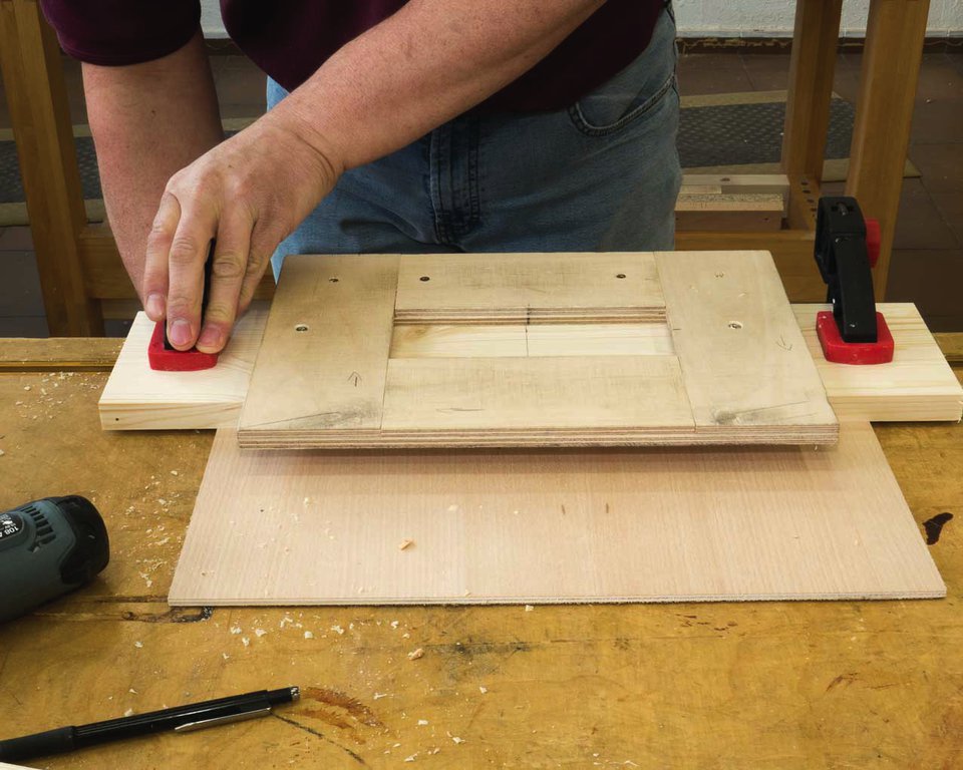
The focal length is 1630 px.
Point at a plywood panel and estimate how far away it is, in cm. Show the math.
Pixel: (549, 525)
Edges: (188, 531), (916, 525)
Size in the image = sqrt((916 - 188)^2 + (531 - 525)^2) = 728 px
Physical size: about 37.7 cm
Distance = focal length * physical size / size in the image = 1630 * 37.7 / 728 = 84.4 cm
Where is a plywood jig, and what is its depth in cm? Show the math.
Pixel: (555, 388)
Edges: (262, 352), (808, 356)
Size in the image = sqrt((808 - 262)^2 + (356 - 352)^2) = 546 px
Physical size: about 30.3 cm
Distance = focal length * physical size / size in the image = 1630 * 30.3 / 546 = 90.5 cm
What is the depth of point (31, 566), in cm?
79.2
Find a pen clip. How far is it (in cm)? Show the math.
Pixel: (222, 720)
Edges: (174, 730), (270, 710)
Size in the image = sqrt((270 - 174)^2 + (730 - 710)^2) = 98 px
Physical size: about 4.5 cm
Distance = focal length * physical size / size in the image = 1630 * 4.5 / 98 = 74.8 cm
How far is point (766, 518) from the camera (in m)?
0.844
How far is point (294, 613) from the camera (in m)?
0.807
